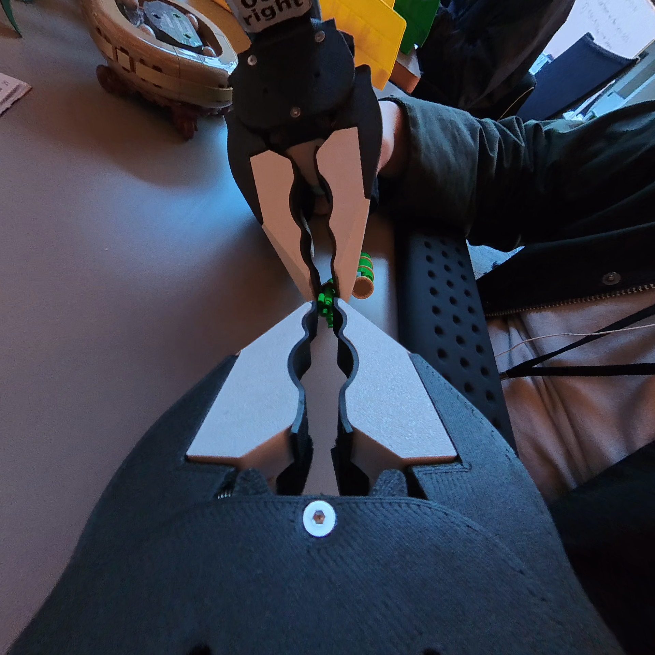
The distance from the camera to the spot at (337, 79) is 5.9 in.
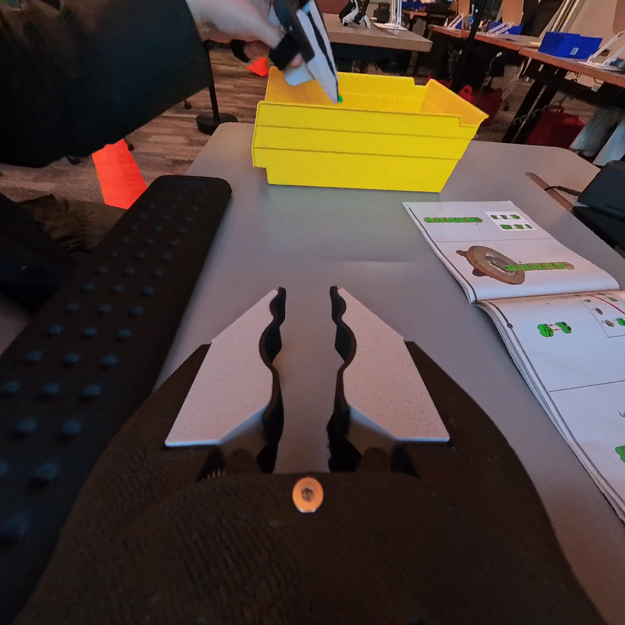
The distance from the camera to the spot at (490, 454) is 2.4 in.
